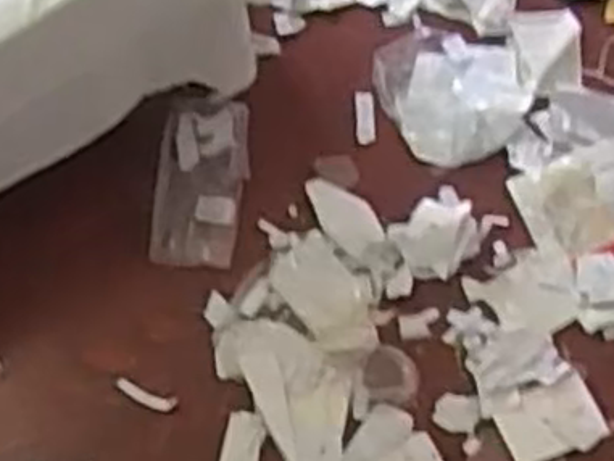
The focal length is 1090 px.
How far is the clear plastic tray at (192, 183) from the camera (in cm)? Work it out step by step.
Edges: (206, 100), (185, 267)
True size ≈ 25.9 cm
Size in the image = √((206 − 185)² + (267 − 100)²) = 168 px
Depth = focal length × true size ÷ size in the image = 1090 × 25.9 ÷ 168 = 168.0 cm
